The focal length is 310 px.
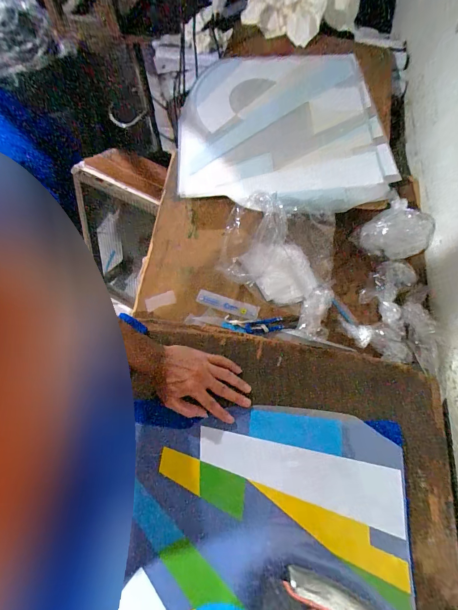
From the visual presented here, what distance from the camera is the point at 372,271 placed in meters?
0.64

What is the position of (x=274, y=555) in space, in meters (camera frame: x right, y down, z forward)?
(0.066, 0.360, 0.451)

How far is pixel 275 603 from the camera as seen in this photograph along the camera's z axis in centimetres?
42.0

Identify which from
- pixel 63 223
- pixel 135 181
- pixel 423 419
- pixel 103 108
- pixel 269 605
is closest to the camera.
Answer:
pixel 269 605

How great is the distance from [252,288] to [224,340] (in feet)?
0.43

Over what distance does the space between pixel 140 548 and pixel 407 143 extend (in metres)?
1.09

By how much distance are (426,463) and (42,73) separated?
5.049 ft

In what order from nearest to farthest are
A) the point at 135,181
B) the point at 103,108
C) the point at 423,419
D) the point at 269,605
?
the point at 269,605 → the point at 423,419 → the point at 135,181 → the point at 103,108

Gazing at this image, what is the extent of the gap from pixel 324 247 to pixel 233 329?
25.3 cm

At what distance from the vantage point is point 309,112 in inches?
30.61

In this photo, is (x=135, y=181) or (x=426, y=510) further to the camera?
(x=135, y=181)

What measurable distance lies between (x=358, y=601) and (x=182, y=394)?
1.225ft

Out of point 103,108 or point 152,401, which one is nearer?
point 152,401

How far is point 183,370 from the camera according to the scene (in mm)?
521

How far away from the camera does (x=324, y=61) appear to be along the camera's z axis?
84.9cm

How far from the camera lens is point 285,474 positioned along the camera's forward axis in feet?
1.63

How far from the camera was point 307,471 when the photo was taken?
500 mm

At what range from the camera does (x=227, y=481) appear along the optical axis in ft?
1.61

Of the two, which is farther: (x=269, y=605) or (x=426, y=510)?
(x=426, y=510)

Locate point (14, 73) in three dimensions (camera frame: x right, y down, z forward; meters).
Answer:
(-0.757, -0.819, 1.111)

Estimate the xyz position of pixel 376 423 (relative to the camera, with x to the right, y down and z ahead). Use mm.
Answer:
(247, 199, 526)

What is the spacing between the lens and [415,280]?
0.66 m

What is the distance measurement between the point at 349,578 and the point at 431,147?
894mm
